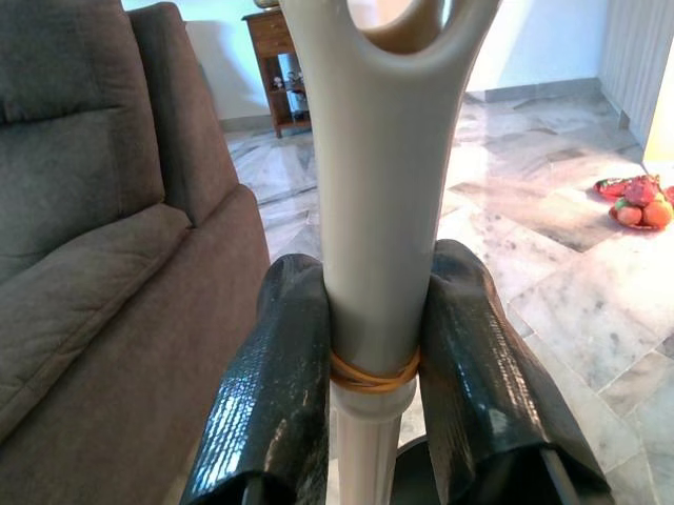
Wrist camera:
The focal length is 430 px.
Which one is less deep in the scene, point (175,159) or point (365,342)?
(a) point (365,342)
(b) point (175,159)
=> (a) point (365,342)
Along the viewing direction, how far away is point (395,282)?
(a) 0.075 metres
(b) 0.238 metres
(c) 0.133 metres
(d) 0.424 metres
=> (a) 0.075 metres
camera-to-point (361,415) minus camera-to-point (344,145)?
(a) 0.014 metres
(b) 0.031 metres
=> (b) 0.031 metres
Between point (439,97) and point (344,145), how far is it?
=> 0.015 metres
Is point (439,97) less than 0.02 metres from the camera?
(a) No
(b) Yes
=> (a) No
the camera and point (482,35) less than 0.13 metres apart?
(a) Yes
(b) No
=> (a) Yes
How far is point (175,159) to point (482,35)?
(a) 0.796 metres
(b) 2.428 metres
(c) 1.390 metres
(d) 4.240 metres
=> (a) 0.796 metres
